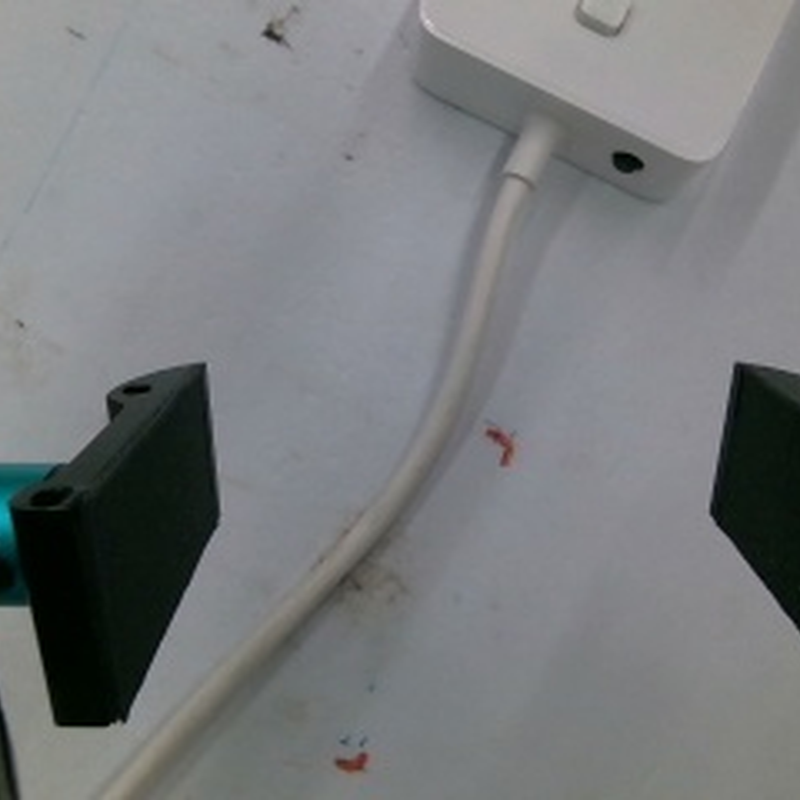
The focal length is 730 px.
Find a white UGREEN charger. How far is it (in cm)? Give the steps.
Pixel: (635, 71)
Endpoints: (448, 100), (745, 100)
Size in the image = 745 - 448 = 297 px
Real size ~ 7.7 cm
Depth = focal length * real size / size in the image = 730 * 7.7 / 297 = 18.9 cm
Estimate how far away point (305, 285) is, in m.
0.206
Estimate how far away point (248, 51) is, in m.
0.210
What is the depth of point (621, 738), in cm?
20.0
